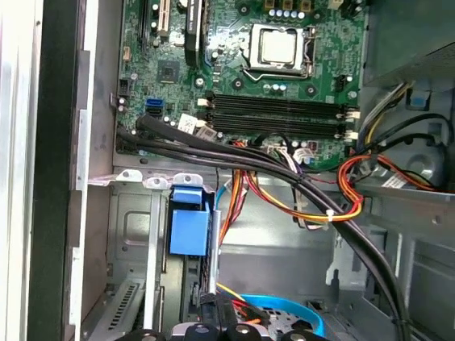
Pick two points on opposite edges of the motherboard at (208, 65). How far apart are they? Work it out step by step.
Actual size ≈ 24.8 cm
Opposite edges: (120, 59), (360, 77)
Size in the image = sqrt((360 - 120)^2 + (77 - 59)^2) = 241 px
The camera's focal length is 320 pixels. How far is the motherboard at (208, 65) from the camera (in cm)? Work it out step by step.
Depth = focal length * actual size / size in the image = 320 * 24.8 / 241 = 32.9 cm
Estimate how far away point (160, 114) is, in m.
0.32
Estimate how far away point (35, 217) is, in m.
0.17
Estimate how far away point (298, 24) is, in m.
0.33
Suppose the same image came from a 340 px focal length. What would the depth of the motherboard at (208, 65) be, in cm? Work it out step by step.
Depth = focal length * actual size / size in the image = 340 * 24.8 / 241 = 35.0 cm
